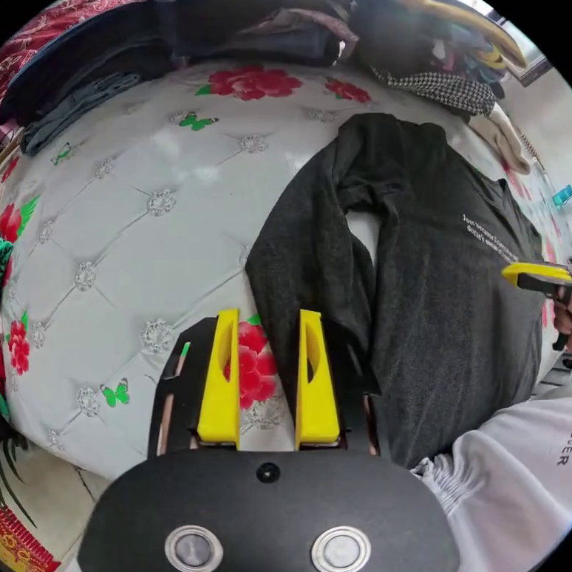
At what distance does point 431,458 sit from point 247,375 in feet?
1.01

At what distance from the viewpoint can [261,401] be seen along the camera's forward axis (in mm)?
192

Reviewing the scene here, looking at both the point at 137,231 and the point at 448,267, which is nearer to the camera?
the point at 137,231

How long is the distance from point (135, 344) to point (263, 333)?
0.473 ft

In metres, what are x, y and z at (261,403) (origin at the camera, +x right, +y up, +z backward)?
(-0.025, -0.121, -0.191)

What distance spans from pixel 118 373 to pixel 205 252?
172mm

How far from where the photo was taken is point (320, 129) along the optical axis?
270 mm

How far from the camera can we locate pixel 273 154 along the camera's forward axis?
24.6 cm

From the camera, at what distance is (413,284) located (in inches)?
9.24

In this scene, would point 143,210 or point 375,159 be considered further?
point 375,159

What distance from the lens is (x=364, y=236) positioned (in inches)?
9.58

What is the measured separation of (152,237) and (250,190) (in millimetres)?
127

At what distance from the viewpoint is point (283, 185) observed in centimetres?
23.9

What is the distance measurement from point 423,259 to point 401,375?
15.1cm

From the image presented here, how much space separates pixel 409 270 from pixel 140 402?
355 mm

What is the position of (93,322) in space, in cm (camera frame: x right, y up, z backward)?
(-22.8, -3.6, -17.8)

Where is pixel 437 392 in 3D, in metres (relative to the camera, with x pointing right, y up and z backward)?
(0.214, -0.138, -0.219)

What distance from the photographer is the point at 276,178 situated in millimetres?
240

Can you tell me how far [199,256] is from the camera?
0.694 feet

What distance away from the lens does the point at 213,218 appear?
221mm
